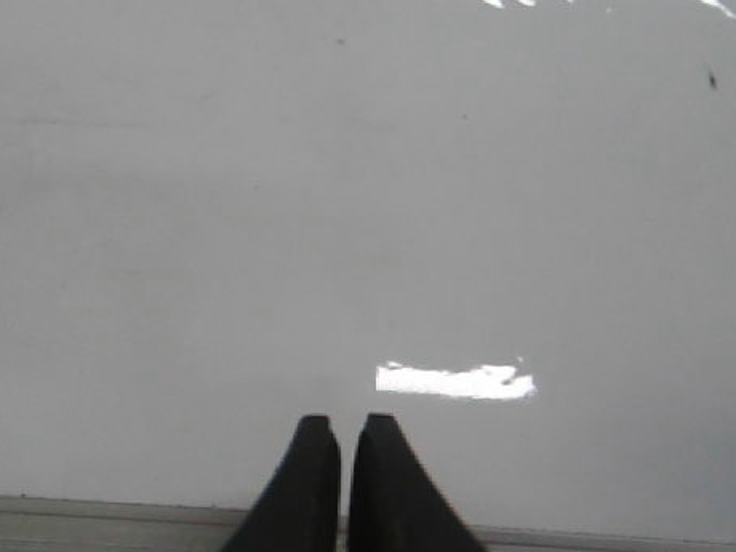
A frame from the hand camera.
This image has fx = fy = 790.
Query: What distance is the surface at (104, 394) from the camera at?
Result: 15.8 cm
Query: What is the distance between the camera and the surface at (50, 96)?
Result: 16.2 cm
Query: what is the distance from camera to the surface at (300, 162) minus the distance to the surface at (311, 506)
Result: 7.8 cm
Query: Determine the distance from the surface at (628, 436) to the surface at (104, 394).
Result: 10.7 cm
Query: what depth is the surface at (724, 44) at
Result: 17.1 cm
